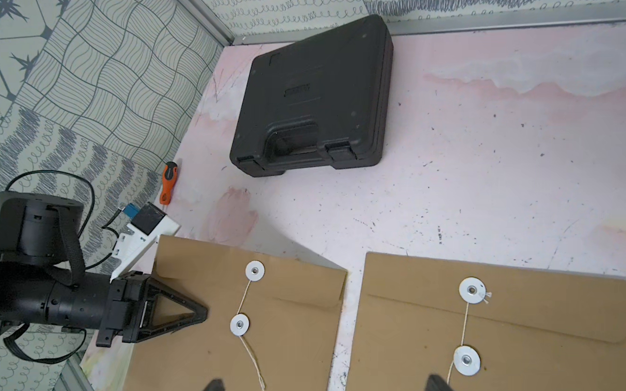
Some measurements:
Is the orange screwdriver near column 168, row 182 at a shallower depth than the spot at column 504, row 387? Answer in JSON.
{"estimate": false}
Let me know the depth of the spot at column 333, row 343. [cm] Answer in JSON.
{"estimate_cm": 36.5}
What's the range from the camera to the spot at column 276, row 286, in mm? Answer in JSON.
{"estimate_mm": 391}
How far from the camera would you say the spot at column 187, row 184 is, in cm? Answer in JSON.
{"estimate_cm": 64.1}
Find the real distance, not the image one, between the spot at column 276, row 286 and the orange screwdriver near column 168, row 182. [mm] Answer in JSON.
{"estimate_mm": 383}
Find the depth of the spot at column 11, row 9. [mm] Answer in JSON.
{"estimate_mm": 512}
